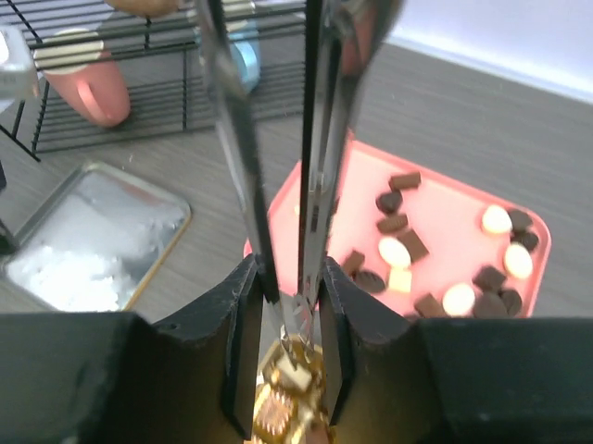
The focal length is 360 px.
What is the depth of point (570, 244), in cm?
41.4
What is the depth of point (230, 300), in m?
0.094
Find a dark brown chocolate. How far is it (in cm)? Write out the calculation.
Location: (396, 222)
Edges: (378, 229), (407, 218)
Span in the image = √((407 − 378)² + (229 − 218)²) = 31 px
Real span ≈ 3.7 cm
Depth = focal length × real span / span in the image = 360 × 3.7 / 31 = 43.0 cm
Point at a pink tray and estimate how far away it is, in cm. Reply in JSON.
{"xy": [443, 210], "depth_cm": 43.8}
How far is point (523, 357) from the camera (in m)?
0.032
